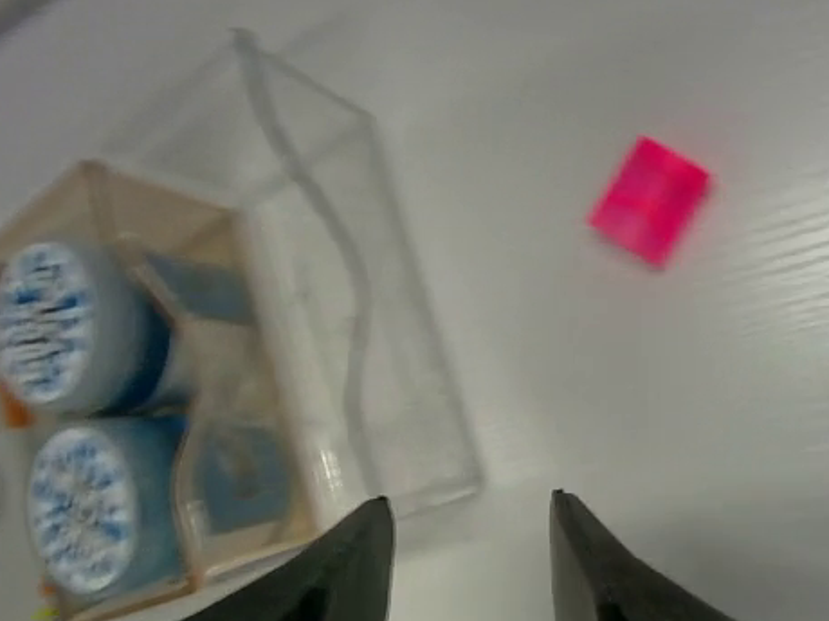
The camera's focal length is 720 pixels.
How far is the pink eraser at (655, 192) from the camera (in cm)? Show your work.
Actual span ≈ 3.2 cm
Edge pixels: (621, 249), (679, 153)
Span in pixels = √((679 − 621)² + (249 − 153)²) = 112 px
Depth = focal length × actual span ÷ span in pixels = 720 × 3.2 ÷ 112 = 20.6 cm
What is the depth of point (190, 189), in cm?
29.9
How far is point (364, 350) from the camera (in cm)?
27.6
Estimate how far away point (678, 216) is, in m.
0.211
